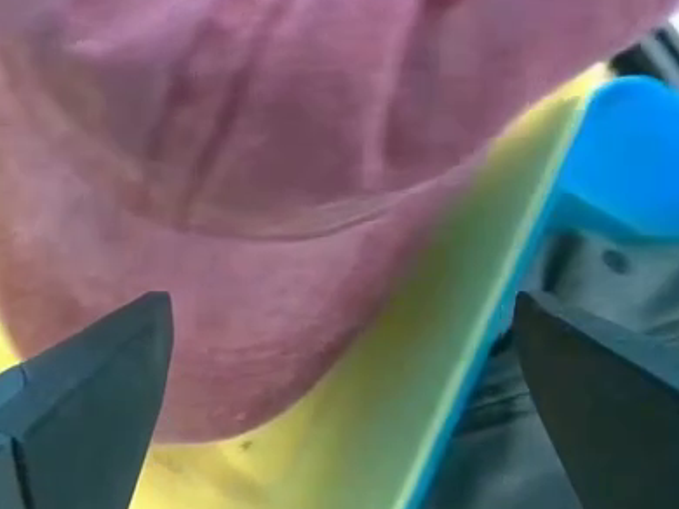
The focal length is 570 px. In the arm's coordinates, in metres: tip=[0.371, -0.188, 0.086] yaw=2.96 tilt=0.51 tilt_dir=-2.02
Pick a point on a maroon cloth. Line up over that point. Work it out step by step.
Maroon cloth: pixel (249, 77)
Where the gripper would land: (297, 317)
Error right in the picture ~ -0.023 m
Error up in the picture ~ 0.040 m
Picture right, in the arm's axes = (cos(yaw), sin(yaw)) = (cos(2.96), sin(2.96)) = (-0.984, 0.181)
Picture up, in the arm's axes = (-sin(yaw), cos(yaw)) = (-0.181, -0.984)
Move = error right * picture right + error up * picture up = -0.023 * (-0.984, 0.181) + 0.040 * (-0.181, -0.984) = (0.015, -0.044) m
New position = tip + move = (0.371, -0.188) + (0.015, -0.044) = (0.386, -0.232) m
Length of the move = sqrt(0.015**2 + (-0.044)**2) = 0.046 m
Lined up already (within 0.02 m)? 0.046 >= 0.02, so no
